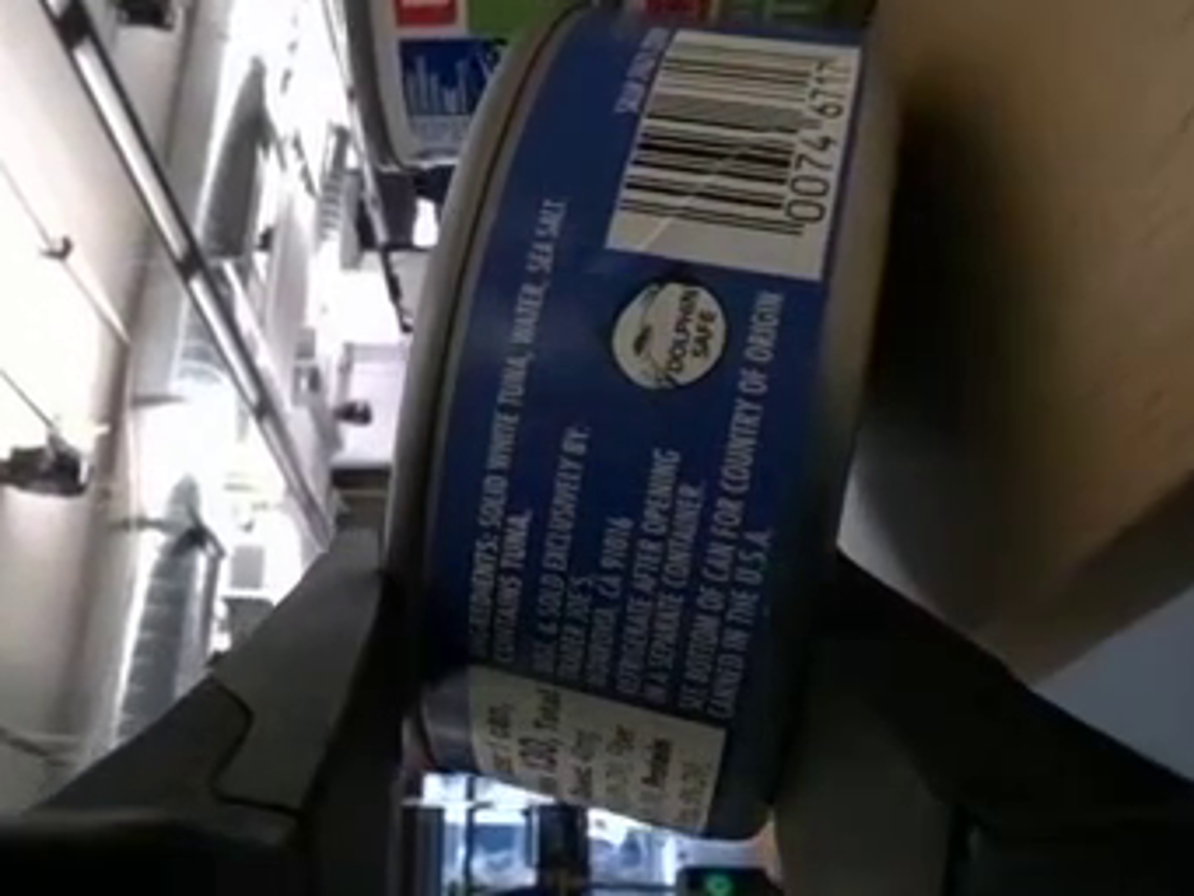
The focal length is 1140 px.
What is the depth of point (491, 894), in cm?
400.6
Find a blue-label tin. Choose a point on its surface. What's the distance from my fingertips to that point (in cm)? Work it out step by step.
Where the fingertips would meet: pixel (557, 572), depth ≈ 10.9 cm
Blue-label tin: pixel (663, 243), depth ≈ 9.5 cm
Forward = object depth - fingertip depth = 9.5 - 10.9 = -1.4 cm
Right of the fingertips ≈ 0.8 cm
Down from the fingertips ≈ -3.0 cm
Straight-line distance = √(forward² + right² + down²) = √((-1.4)² + 0.8² + (-3.0)²) = 3.4 cm
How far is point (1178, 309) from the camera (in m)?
0.07
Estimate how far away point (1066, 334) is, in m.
0.09
